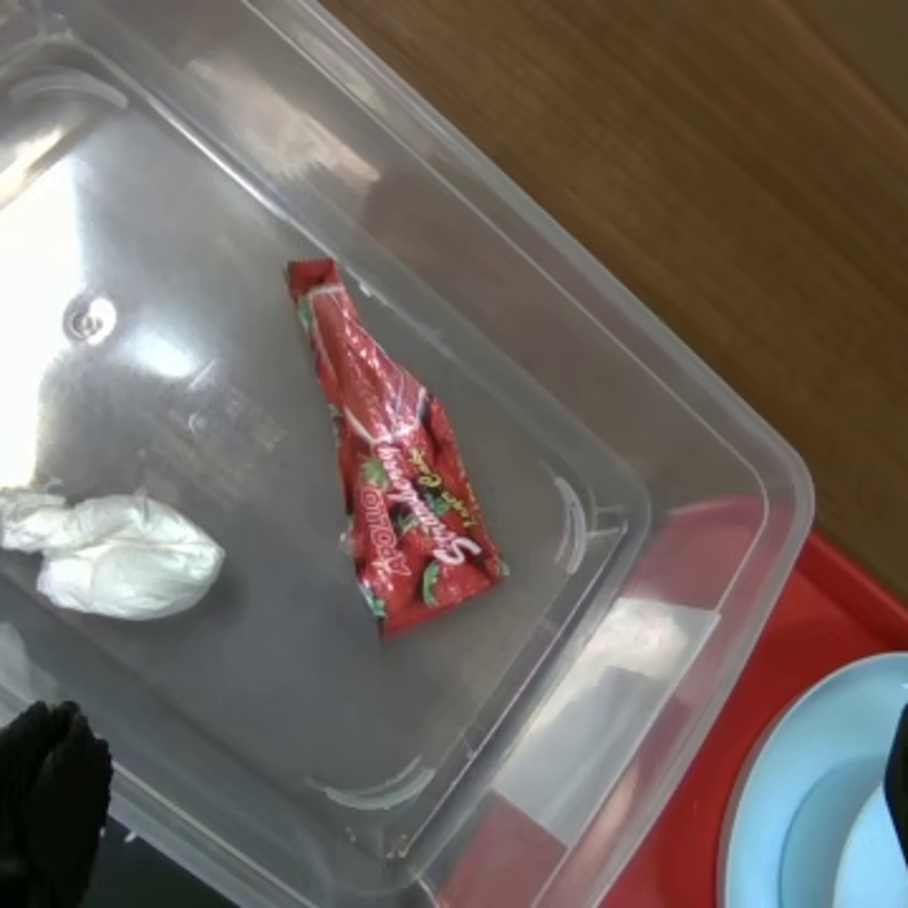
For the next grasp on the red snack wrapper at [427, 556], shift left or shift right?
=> Left
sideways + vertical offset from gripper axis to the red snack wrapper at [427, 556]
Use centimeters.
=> 3 centimetres left and 9 centimetres down
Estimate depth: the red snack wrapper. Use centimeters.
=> 30 centimetres
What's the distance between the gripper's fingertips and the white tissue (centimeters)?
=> 19 centimetres
